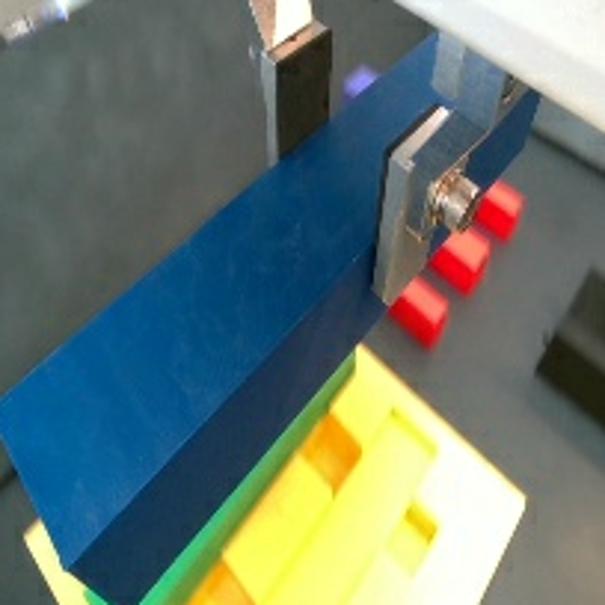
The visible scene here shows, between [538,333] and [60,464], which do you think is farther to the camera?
[538,333]

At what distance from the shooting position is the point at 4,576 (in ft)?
1.097

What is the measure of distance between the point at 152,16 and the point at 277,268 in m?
0.367

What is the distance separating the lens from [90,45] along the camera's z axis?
1.312ft

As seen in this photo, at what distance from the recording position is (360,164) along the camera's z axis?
0.526ft

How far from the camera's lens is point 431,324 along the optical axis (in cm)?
39.7

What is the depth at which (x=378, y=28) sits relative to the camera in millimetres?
576

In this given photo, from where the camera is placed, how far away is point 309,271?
5.45 inches

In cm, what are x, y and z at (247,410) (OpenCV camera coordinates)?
(-1.5, 2.3, 12.9)

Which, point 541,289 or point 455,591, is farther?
point 541,289

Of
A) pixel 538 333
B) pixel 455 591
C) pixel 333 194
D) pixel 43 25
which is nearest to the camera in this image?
pixel 333 194

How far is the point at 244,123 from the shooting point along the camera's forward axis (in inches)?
18.64

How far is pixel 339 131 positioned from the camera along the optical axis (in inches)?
6.64

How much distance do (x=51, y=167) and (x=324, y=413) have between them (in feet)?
0.878

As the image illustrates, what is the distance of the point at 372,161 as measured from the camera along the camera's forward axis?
0.529 feet

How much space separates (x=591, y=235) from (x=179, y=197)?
1.375ft

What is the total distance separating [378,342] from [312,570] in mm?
178

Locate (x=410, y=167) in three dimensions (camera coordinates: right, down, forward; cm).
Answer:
(2.7, -2.6, 11.8)

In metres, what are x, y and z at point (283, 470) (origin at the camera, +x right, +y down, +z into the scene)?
(-0.013, 0.084, 0.311)

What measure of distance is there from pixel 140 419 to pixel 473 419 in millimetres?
328

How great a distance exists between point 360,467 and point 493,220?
0.865ft

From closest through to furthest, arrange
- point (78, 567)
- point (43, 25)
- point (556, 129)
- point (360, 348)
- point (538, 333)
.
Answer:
1. point (78, 567)
2. point (360, 348)
3. point (43, 25)
4. point (538, 333)
5. point (556, 129)

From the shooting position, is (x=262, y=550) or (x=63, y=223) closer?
(x=262, y=550)
